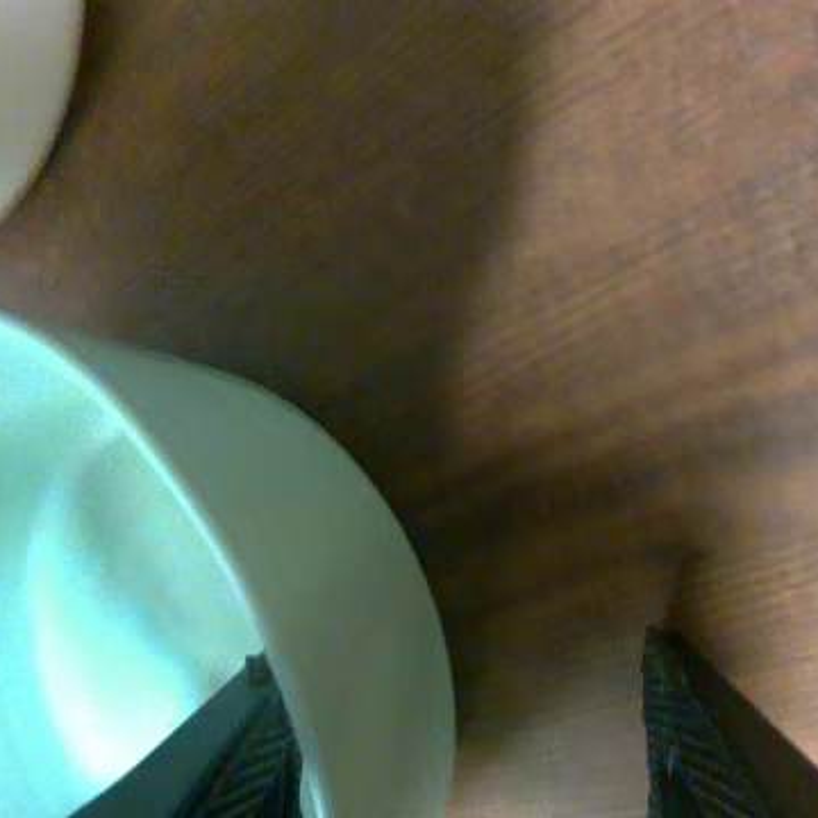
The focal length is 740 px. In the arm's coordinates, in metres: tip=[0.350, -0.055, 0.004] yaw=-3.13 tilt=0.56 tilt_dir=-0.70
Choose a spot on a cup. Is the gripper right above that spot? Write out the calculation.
Cup: at (51, 521)
Spot straight below the gripper: (502, 634)
Error right in the image ≈ -0.088 m
Error up in the image ≈ 0.010 m
Image right, in the arm's axes = (cos(yaw), sin(yaw)) = (cos(-3.13), sin(-3.13)) = (-1.000, -0.012)
Image up, in the arm's axes = (-sin(yaw), cos(yaw)) = (0.012, -1.000)
Move = error right × image right + error up × image up = -0.088 × (-1.000, -0.012) + 0.010 × (0.012, -1.000) = (0.088, -0.009) m
New position = tip + move = (0.350, -0.055) + (0.088, -0.009) = (0.438, -0.064) m
Length of the move = √(0.088² + (-0.009)²) = 0.088 m
Lined up (within 0.02 m)? 0.088 ≥ 0.02, so no
